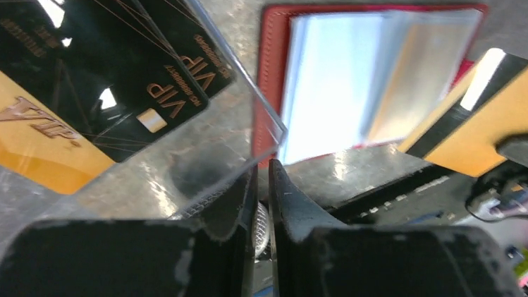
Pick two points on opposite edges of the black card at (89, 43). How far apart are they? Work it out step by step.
Physical size ~ 5.4 cm
Opposite edges: (28, 92), (135, 7)
Apparent size = sqrt((135 - 28)**2 + (92 - 7)**2) = 137 px
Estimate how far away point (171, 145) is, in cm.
17.3
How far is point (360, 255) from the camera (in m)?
0.031
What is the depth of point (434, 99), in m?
0.225
